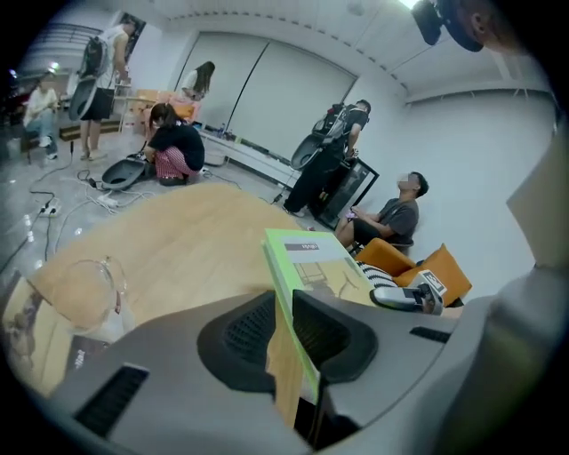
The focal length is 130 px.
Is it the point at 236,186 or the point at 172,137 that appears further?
the point at 236,186

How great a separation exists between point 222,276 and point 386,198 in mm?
2326

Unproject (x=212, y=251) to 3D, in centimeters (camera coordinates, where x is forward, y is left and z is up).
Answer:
(29.3, 16.7, -6.7)

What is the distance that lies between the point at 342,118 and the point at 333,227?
5.010 feet

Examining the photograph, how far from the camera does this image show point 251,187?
1972mm

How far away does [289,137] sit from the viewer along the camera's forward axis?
2.387 metres

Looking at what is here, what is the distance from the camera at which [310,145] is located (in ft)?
4.484

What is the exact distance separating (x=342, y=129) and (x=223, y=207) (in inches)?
56.44

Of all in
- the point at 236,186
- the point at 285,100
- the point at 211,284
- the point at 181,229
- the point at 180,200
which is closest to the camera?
the point at 211,284

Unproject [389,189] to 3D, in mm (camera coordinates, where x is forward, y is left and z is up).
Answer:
(1759, -1654, 534)

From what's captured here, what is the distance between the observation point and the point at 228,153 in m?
2.407

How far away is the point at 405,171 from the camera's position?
4.992 feet

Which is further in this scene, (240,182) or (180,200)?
(240,182)

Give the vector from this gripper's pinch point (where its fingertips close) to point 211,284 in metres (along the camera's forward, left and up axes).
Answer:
(0.122, 0.151, -0.067)

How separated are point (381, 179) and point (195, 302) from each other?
2791 mm

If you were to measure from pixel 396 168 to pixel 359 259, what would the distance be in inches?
75.51

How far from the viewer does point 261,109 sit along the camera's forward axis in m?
2.142

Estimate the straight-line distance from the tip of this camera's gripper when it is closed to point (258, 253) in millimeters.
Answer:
264

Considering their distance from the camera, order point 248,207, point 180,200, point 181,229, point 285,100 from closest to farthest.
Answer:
point 181,229, point 180,200, point 248,207, point 285,100

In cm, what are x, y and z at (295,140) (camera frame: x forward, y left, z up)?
(241.1, -22.8, 164.2)

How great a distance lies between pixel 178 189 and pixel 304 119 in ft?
8.920

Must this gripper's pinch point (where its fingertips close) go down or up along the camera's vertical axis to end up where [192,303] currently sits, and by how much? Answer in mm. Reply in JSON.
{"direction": "down", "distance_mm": 85}

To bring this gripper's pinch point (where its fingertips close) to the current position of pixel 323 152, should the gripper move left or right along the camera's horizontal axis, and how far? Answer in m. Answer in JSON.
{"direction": "right", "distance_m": 0.412}

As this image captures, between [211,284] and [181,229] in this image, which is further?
[181,229]

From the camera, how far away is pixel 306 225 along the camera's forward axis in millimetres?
1822

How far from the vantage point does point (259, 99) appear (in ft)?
6.700

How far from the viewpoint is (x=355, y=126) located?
1139mm
